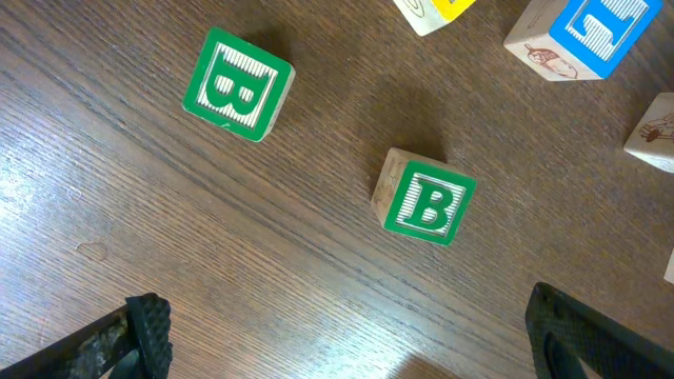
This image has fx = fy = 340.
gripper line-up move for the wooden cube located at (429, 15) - 34 mm to the right, 75 mm up.
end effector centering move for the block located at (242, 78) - 32 mm to the left, 55 mm up.
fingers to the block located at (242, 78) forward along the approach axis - 52 mm.
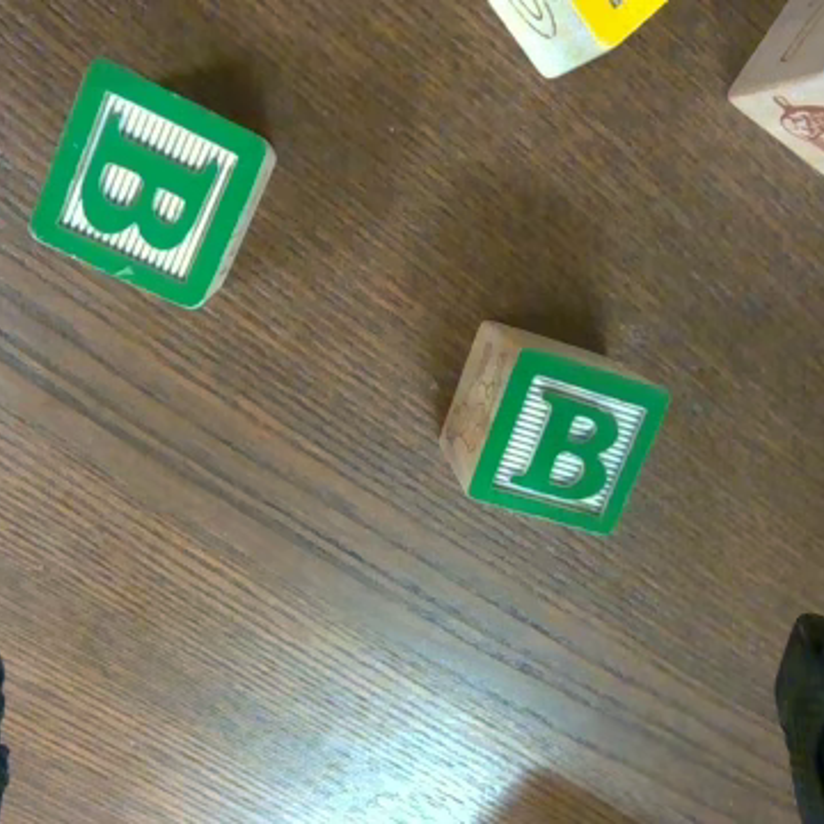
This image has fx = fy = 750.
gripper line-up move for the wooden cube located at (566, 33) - 34 mm to the right, 75 mm up.
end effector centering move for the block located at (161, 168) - 32 mm to the left, 55 mm up.
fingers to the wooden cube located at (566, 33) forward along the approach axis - 71 mm.
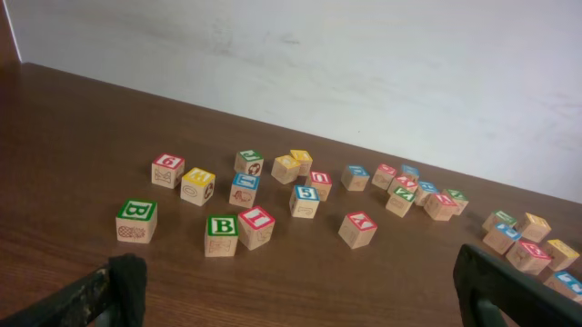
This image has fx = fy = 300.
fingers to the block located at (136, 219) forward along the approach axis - 154 mm.
